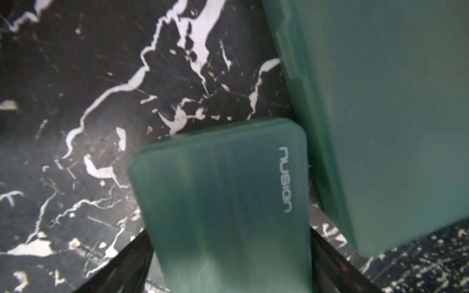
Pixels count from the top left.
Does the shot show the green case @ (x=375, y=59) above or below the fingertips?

above

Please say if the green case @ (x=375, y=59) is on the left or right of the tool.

right

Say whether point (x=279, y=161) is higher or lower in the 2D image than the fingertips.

higher

